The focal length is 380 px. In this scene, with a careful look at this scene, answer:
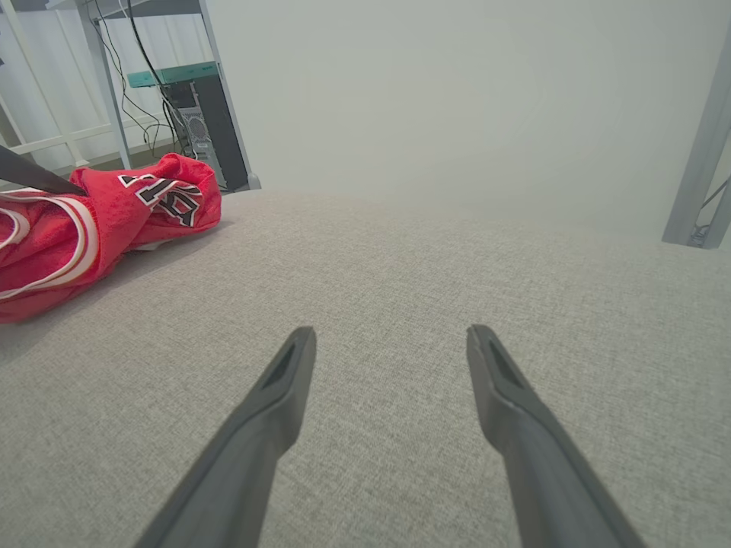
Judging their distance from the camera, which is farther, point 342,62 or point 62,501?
point 342,62

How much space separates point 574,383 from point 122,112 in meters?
3.008

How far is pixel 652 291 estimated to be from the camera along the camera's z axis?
211 mm

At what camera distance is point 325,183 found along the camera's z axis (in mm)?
918

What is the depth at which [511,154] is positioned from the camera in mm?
611

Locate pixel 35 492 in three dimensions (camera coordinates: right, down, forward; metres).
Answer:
(-0.140, 0.092, 0.154)

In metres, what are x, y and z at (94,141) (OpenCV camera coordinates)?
(-1.698, -0.827, 2.474)

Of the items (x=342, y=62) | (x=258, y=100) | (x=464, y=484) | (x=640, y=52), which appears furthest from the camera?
(x=258, y=100)

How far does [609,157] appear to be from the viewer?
52.4 cm

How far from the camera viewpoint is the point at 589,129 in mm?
526

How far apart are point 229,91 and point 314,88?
299mm

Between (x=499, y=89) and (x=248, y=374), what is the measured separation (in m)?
0.574

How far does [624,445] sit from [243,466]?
0.136 metres

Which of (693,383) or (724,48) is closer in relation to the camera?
(693,383)

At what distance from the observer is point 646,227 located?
20.92 inches

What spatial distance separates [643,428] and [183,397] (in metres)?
0.200

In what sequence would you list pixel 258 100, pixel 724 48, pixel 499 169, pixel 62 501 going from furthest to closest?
pixel 258 100 → pixel 499 169 → pixel 724 48 → pixel 62 501

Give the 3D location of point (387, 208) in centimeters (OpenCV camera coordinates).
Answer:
(2.2, -6.6, 39.2)

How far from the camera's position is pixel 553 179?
0.587m

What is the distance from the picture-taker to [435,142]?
2.261ft

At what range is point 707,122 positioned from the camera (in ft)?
1.449

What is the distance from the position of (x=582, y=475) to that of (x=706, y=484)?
101 mm

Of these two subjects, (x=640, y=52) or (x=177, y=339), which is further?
(x=640, y=52)
